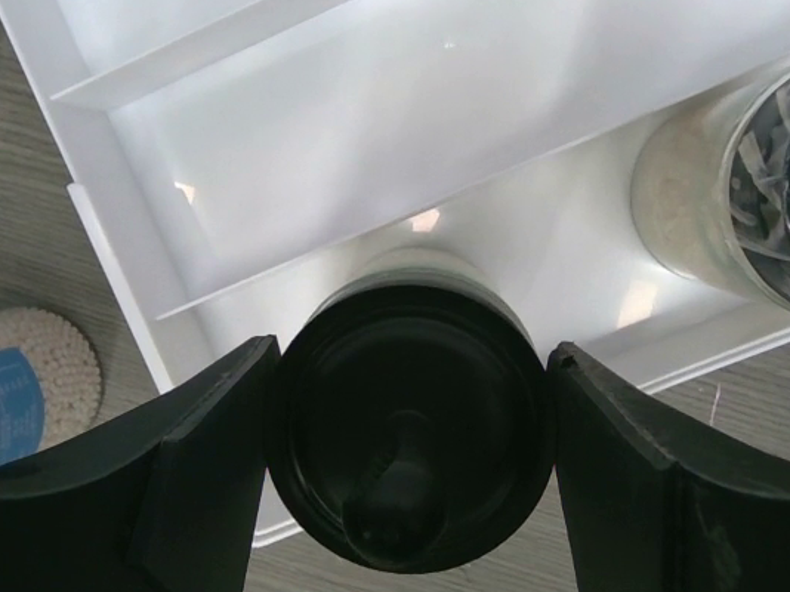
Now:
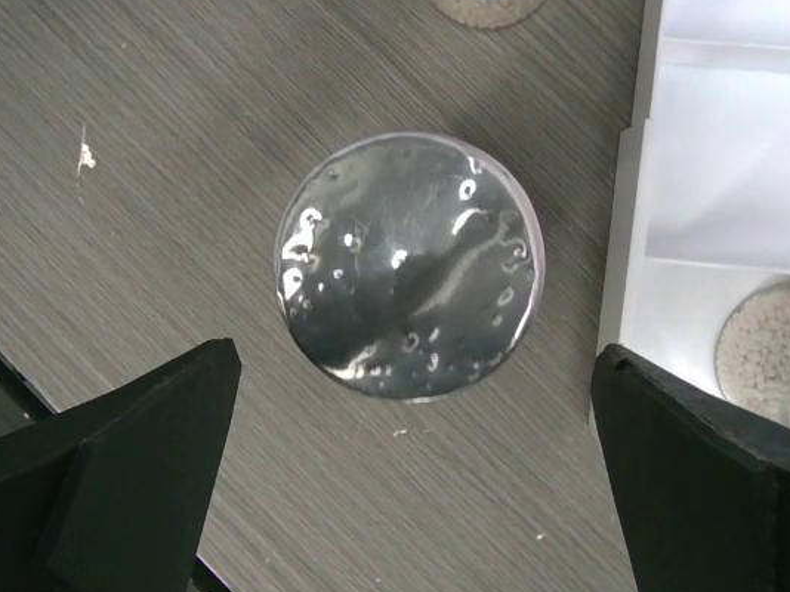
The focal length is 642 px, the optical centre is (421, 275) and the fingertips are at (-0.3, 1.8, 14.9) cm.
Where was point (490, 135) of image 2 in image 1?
[16, 255]
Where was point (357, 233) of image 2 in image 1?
out of view
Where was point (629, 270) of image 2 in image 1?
[137, 342]
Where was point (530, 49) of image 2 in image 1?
[6, 155]
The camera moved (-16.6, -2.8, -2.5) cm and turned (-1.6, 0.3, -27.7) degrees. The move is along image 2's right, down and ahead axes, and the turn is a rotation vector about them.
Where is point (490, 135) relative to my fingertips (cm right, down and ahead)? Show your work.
Same point in image 1: (16, 255)
Lens distortion: small
Without the rotation = (16, 255) rotated by (1.6, -0.3, 27.7) degrees = (70, 49)
Shift in x = 70 - 490 = -420 px
Pixels from centre = 70 - 421 = -351 px
Depth = (focal length * move right - pixels from centre * move ahead) / shift = (642 * (-16.6) - (-351) * (-2.5)) / (-420) = (-10657.2 - 877.5) / (-420) = -11534.7 / (-420) = 27.5 cm
Right of the camera = (x - centre x) * depth / focal length = (490 - 421) * 27.5 / 642 = 3.0 cm
Down from the camera = (y - centre y) * depth / focal length = (135 - 275) * 27.5 / 642 = -6.0 cm
From the fingertips = (right, down, depth) - fingertips = (3.0, -6.0, 27.5) - (-0.3, 1.8, 14.9) = (3.3, -7.8, 12.6) cm
If I closed now, would that point be between the fingertips? no
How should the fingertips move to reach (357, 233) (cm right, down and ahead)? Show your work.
Same point in image 1: out of view, so can't triangulate
Estimated depth ~ 13.1 cm
Right of the camera = (x - centre x) * depth / focal length = (357 - 421) * 13.1 / 642 = -1.3 cm
Down from the camera = (y - centre y) * depth / focal length = (233 - 275) * 13.1 / 642 = -0.9 cm
From the fingertips = (right, down, depth) - fingertips = (-1.3, -0.9, 13.1) - (-0.3, 1.8, 14.9) = (-1.0, -2.7, -1.8) cm
If I closed now, would that point be between the fingertips? no
